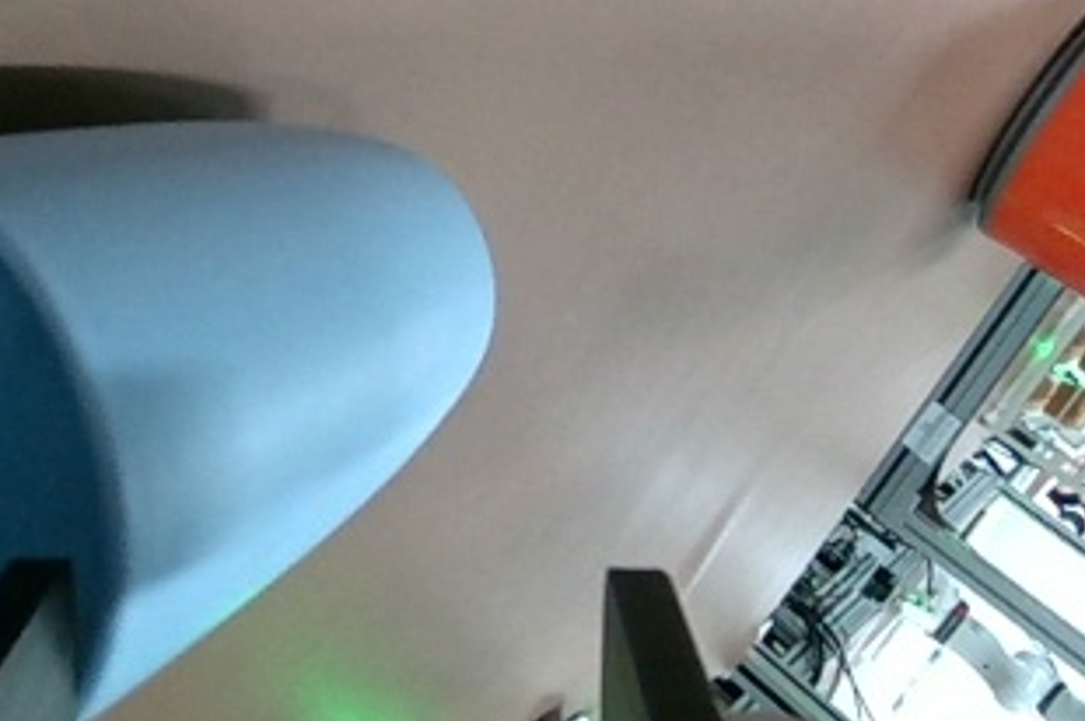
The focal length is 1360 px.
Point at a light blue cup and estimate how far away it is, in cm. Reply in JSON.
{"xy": [120, 351], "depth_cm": 14.8}
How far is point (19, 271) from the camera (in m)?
0.146
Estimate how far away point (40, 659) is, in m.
0.143
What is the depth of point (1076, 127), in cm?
81.2
